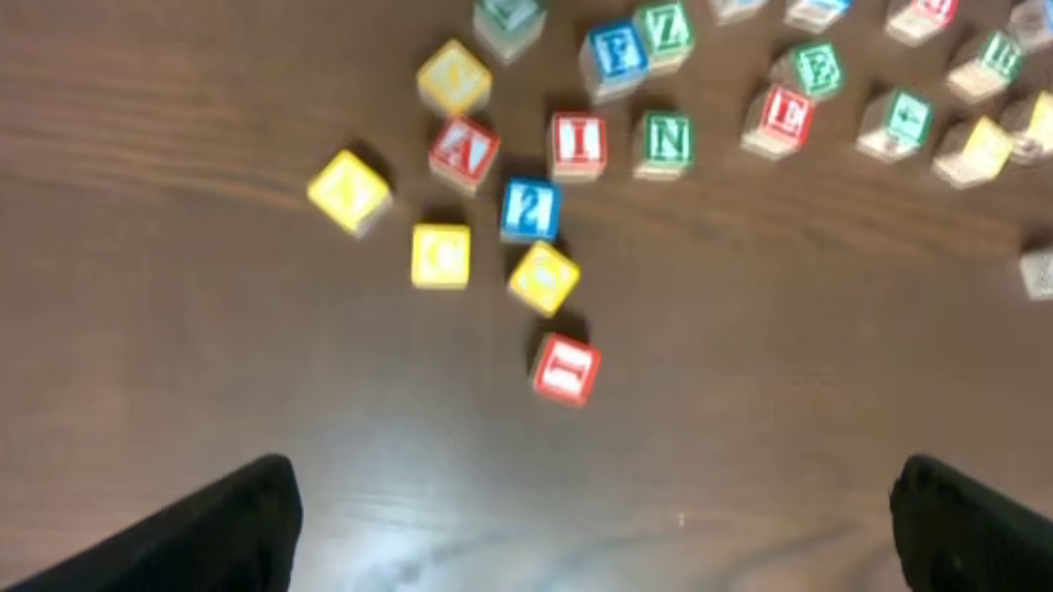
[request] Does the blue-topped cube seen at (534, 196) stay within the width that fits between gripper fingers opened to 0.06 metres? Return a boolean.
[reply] True
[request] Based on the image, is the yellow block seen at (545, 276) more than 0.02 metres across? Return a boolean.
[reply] True
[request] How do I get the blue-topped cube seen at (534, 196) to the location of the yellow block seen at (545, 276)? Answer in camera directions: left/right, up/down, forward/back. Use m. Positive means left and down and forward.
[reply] (-0.006, +0.044, +0.000)
